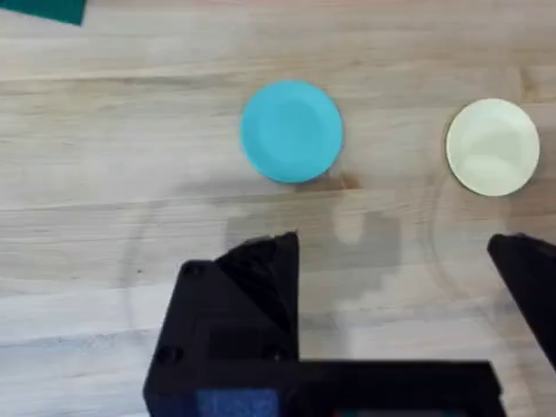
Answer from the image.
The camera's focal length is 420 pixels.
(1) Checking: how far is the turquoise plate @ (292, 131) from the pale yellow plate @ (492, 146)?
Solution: 9.4 inches.
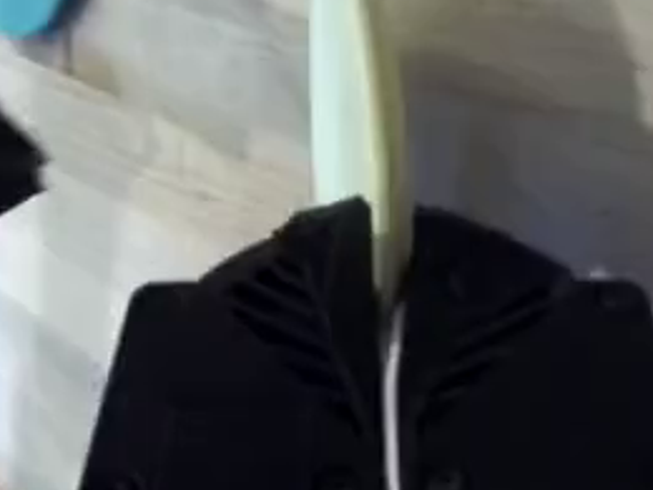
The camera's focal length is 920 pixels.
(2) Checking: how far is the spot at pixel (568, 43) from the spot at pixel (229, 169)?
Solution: 5.8 inches.
